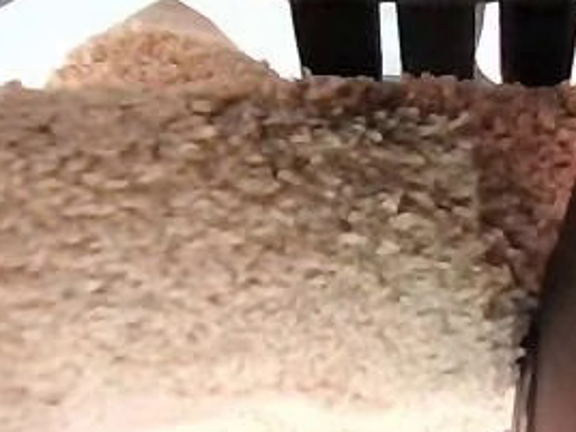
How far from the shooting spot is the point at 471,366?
3.92 inches

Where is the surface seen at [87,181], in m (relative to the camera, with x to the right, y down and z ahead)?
(-0.028, -0.005, 0.109)

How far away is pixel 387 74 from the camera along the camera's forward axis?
0.112 meters

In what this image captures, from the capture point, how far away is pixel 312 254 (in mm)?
103

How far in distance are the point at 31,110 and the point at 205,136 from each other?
0.028m

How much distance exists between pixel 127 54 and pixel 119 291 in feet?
0.177

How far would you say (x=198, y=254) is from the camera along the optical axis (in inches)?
4.17

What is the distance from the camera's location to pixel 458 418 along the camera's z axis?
105mm

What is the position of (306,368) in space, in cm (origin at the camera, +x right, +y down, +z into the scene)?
(0.3, 2.4, 10.6)

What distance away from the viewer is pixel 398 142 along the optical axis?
0.103m

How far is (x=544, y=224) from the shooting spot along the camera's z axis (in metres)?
0.096

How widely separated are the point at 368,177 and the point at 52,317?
0.051 metres

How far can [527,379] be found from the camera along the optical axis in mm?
94

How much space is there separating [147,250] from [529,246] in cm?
5.8

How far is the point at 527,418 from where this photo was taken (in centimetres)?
9.6

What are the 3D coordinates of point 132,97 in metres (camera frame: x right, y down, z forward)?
(-0.024, -0.019, 0.114)

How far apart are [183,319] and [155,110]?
33 mm
